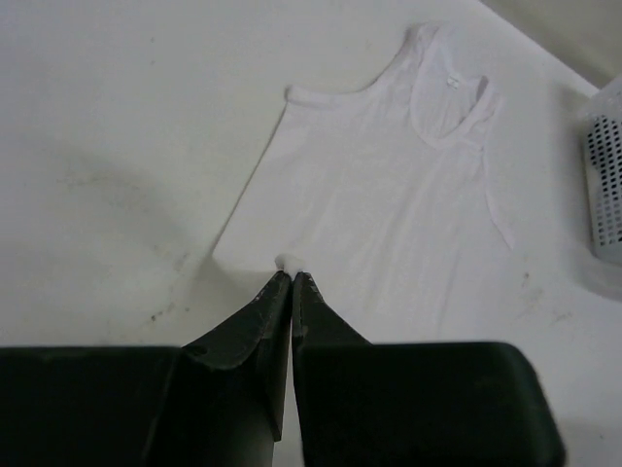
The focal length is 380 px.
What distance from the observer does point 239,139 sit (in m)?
0.37

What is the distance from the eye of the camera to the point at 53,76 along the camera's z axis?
307mm

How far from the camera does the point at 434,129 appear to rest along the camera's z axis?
1.610 feet

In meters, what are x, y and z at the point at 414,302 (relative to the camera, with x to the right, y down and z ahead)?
(0.122, 0.069, 0.416)

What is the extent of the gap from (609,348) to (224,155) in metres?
0.61

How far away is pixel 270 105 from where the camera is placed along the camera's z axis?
1.284 ft

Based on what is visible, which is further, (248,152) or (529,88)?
(529,88)

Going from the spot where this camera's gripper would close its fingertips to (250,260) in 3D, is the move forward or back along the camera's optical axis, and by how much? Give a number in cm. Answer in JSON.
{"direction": "forward", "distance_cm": 19.6}

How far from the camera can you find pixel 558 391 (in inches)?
19.13

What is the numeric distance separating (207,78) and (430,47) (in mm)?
332

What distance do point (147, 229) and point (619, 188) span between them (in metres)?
0.65

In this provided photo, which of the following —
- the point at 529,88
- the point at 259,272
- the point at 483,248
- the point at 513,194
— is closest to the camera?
the point at 259,272

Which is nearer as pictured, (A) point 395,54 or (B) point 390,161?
(B) point 390,161

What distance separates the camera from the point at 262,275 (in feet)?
1.14

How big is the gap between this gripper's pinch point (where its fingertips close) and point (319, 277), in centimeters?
22.5

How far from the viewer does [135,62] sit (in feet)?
1.11

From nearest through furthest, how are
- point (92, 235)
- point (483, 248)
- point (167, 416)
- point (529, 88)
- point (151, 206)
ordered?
point (167, 416) < point (92, 235) < point (151, 206) < point (483, 248) < point (529, 88)

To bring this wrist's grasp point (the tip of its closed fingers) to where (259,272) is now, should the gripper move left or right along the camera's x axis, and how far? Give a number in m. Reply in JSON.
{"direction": "left", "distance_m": 0.036}

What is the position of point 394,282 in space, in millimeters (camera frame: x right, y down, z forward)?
(98, 47, 409)

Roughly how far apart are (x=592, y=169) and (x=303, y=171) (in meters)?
0.52

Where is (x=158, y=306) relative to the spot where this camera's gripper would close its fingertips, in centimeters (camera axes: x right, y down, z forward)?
(-11.2, 3.8, 15.5)

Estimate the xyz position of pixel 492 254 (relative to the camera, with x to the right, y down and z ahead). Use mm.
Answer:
(243, 20, 487)

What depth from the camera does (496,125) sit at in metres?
0.55

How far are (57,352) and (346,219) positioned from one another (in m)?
0.37

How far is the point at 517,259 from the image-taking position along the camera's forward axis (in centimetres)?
50.6

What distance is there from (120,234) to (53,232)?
0.152ft

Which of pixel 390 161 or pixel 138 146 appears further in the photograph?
pixel 390 161
